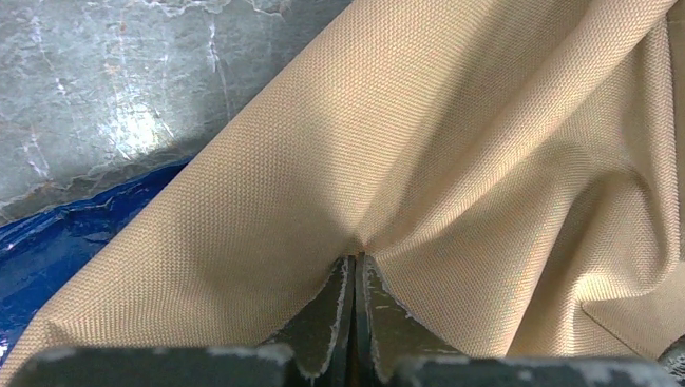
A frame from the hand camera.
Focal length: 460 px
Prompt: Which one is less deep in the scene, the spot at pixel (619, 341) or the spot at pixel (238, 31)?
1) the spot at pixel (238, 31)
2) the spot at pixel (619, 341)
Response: 1

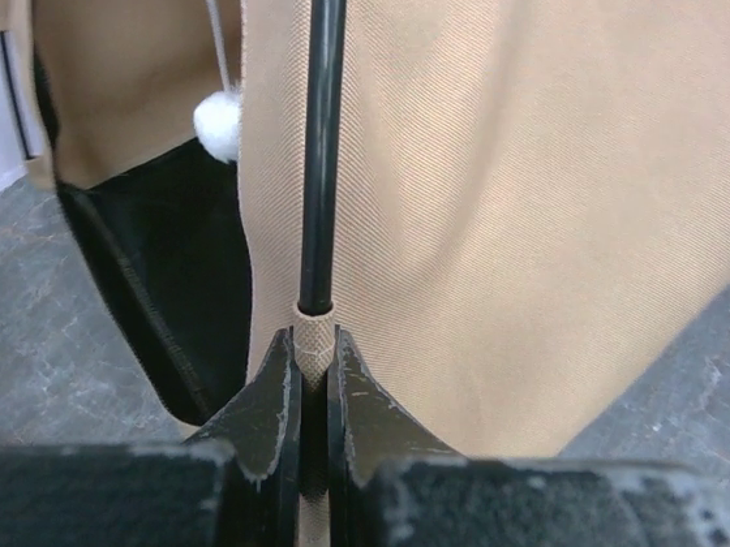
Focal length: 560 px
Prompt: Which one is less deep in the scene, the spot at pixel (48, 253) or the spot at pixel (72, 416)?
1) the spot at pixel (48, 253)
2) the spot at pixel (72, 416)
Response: 2

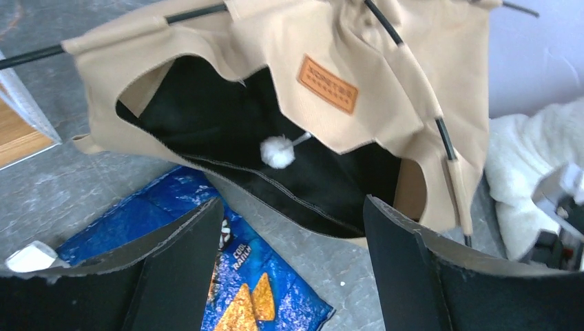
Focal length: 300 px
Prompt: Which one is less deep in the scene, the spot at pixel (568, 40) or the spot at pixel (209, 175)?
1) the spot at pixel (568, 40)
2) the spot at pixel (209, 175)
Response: 2

